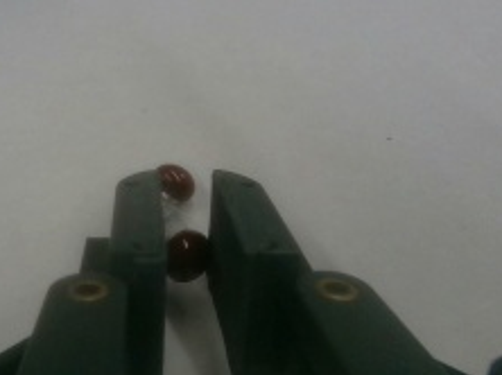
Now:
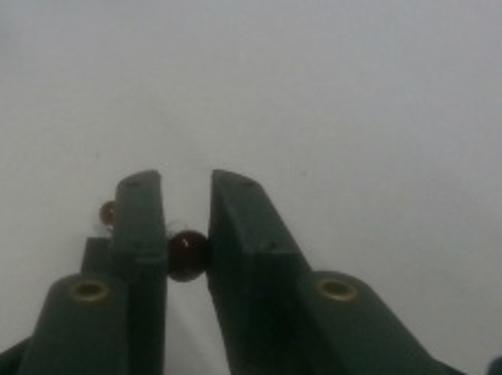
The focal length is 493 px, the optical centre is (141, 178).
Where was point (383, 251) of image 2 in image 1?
[476, 243]
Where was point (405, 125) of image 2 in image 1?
out of view
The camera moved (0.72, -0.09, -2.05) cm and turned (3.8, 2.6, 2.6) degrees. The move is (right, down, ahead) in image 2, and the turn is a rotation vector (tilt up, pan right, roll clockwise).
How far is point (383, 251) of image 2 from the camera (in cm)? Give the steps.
In image 1: (476, 243)
Lens distortion: small
With the camera's turn undone = (476, 243) rotated by (-3.8, -2.6, -2.6) degrees = (451, 260)
Shift in x = 451 − 383 = 68 px
Pixels from centre = 451 − 141 = 310 px
Depth = (focal length × move right − pixels from centre × move ahead) ÷ shift = (493 × 0.72 − 310 × (-2.05)) ÷ 68 = (354.96 − (-635.5)) ÷ 68 = 990.46 ÷ 68 = 14.6 cm
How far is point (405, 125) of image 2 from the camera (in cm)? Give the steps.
In image 1: out of view, so can't triangulate
Depth by eye ≈ 17.2 cm
